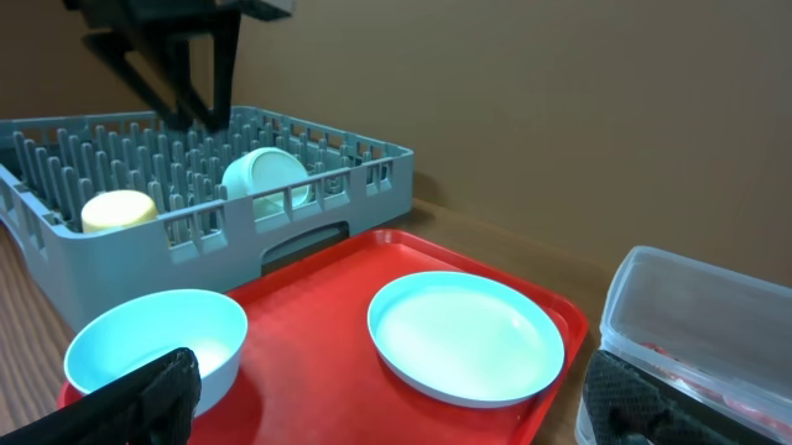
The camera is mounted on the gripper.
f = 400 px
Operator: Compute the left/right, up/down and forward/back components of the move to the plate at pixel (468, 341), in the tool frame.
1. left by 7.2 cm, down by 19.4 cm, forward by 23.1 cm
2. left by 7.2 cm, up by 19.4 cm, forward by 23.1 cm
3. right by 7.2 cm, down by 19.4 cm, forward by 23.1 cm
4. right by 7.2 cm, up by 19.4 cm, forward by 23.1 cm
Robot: 3
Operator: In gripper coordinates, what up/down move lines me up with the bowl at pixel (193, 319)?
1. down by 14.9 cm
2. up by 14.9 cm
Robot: 1
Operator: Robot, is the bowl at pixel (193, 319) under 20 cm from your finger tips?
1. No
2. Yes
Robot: 1
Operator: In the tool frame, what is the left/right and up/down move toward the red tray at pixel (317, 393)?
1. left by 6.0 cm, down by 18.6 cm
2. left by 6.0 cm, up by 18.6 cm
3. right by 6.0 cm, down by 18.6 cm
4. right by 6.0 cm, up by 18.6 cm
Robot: 1
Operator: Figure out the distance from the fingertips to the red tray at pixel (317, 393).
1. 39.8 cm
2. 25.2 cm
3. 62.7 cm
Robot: 2
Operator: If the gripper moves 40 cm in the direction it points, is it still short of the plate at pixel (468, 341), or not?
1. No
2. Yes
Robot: 1
